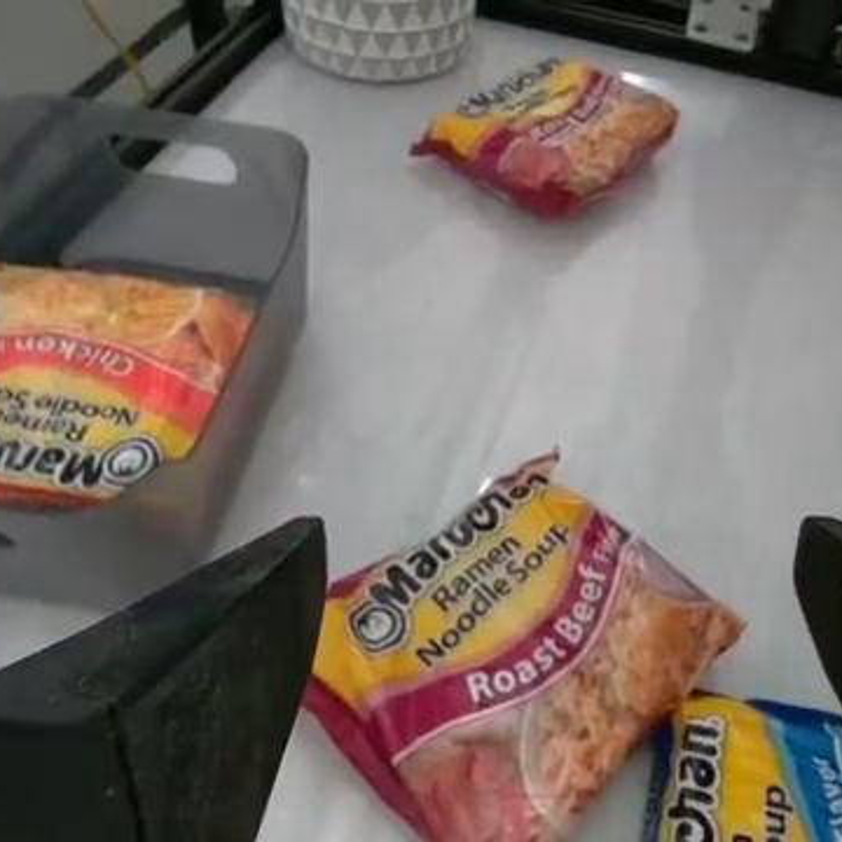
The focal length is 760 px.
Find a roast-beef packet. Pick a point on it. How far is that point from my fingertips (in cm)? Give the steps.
Where the fingertips would meet: at (570, 560), depth ~ 11.0 cm
Roast-beef packet: at (518, 632), depth ~ 24.1 cm
Forward = object depth - fingertip depth = 24.1 - 11.0 = 13.1 cm
Right of the fingertips ~ -0.4 cm
Down from the fingertips ~ 4.6 cm
Total distance = sqrt(forward**2 + right**2 + down**2) = sqrt(13.1**2 + (-0.4)**2 + 4.6**2) = 13.9 cm
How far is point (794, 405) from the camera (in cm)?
36.3
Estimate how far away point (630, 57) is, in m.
0.566
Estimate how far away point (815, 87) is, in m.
0.557
